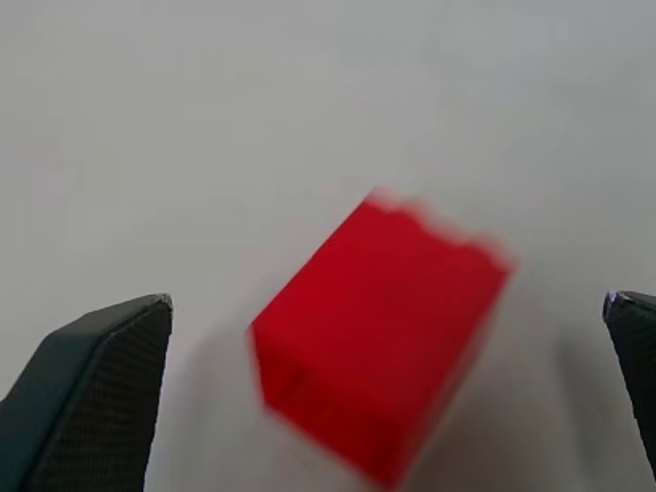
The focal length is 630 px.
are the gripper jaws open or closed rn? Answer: Open
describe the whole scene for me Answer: A blocky red object with a wavy edge at one end sits on a plain pale grey-white surface, looking a bit blurred. Dark gripper fingers come in from the left and right edges, with the object between them. Nothing else is in view apart from some soft shadows.
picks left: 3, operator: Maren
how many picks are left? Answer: There are 3 picks left.
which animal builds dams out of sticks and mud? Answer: The beaver
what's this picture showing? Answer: A close-up of a red block on a light surface between two dark gripper fingers.
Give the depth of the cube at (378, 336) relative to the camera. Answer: 9.6 centimeters
